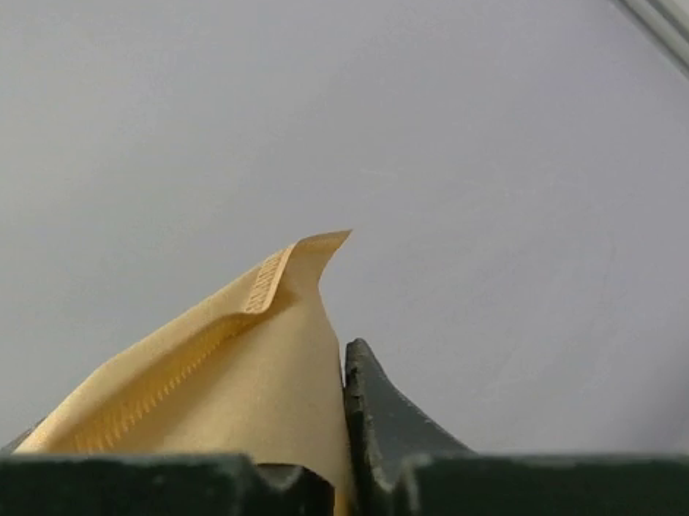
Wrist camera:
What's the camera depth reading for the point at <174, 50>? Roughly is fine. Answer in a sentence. It's roughly 61 cm from the lens.
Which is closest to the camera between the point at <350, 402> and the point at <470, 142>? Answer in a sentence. The point at <350, 402> is nearer.
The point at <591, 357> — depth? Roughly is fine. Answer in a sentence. That's 67 cm.
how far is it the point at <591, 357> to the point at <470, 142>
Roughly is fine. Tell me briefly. roughly 29 cm
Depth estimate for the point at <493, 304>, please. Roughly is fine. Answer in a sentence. I'd say 66 cm.
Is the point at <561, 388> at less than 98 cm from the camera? yes
